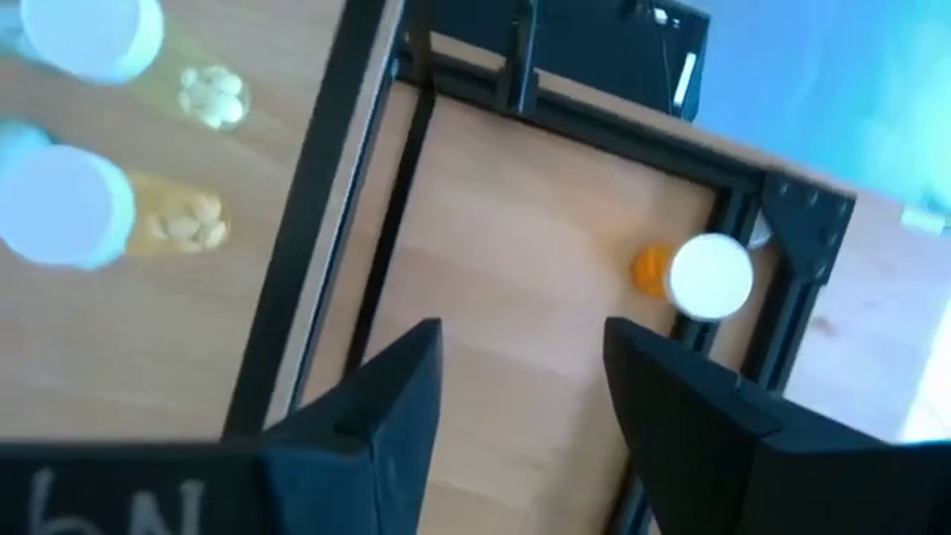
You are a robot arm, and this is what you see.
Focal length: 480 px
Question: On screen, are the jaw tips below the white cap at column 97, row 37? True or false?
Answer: true

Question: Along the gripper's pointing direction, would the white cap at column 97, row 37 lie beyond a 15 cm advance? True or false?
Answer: false

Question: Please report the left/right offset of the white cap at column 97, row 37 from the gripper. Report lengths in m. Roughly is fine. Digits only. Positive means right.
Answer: -0.12

